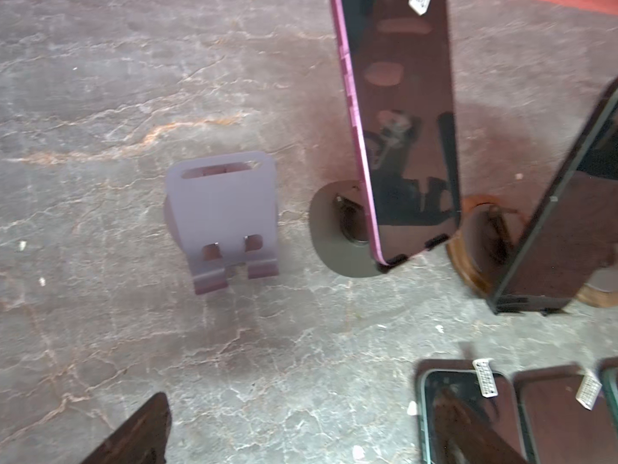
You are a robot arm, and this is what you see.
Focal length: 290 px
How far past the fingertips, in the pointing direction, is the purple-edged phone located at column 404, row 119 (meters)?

Estimated 0.110 meters.

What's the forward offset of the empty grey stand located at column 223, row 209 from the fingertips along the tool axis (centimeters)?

9.9 centimeters in the pointing direction.

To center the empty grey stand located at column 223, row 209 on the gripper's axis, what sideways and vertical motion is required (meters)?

In gripper coordinates, pointing the fingers straight at the empty grey stand located at column 223, row 209 calls for a shift of 0.044 meters left and 0.027 meters up.

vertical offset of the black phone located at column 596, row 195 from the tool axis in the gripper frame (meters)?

The up/down move of the end effector in its own frame that lines it up with the black phone located at column 596, row 195 is 0.033 meters up.

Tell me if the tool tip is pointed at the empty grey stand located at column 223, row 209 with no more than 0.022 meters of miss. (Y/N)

N

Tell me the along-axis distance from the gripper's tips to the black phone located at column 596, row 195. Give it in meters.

0.102 meters or so.

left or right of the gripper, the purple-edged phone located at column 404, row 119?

Right, I think.

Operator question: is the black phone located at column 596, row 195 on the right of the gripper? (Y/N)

Y

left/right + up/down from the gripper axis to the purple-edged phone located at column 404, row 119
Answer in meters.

Move the gripper 0.060 meters right and 0.072 meters up.

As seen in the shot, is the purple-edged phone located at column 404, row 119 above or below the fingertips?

In the shot, the purple-edged phone located at column 404, row 119 is above the fingertips.

